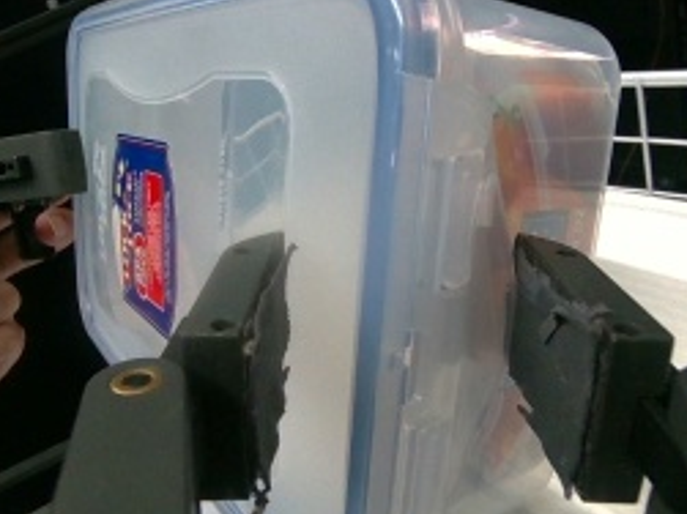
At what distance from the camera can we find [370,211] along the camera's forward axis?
83mm

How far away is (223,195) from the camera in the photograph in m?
0.146

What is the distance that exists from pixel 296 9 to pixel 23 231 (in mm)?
231

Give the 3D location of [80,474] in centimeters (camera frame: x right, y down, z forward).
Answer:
(-2.3, 1.9, 5.2)

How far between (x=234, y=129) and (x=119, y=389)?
80mm

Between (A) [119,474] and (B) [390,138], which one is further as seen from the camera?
(B) [390,138]

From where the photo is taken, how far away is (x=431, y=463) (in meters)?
0.099

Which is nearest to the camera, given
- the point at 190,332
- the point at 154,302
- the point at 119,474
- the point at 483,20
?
the point at 119,474

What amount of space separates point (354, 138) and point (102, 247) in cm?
18.1

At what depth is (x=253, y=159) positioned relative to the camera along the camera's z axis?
0.122 m

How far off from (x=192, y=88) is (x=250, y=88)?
0.150 feet

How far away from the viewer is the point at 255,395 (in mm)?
76

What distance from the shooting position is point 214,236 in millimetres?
156

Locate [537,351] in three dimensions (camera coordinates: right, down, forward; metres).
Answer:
(0.030, 0.014, 0.091)

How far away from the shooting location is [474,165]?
8.7 centimetres

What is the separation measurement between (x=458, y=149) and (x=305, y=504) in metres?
0.066

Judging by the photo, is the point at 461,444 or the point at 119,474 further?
the point at 461,444

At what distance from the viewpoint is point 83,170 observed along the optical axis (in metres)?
0.217

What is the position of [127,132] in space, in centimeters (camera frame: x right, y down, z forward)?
(-7.4, -4.2, 20.1)

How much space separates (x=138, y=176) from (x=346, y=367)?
0.134m

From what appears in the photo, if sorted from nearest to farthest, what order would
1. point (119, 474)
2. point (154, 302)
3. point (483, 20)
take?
point (119, 474) → point (483, 20) → point (154, 302)

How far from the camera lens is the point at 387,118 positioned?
0.079 metres

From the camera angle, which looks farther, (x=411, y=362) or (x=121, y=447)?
(x=411, y=362)
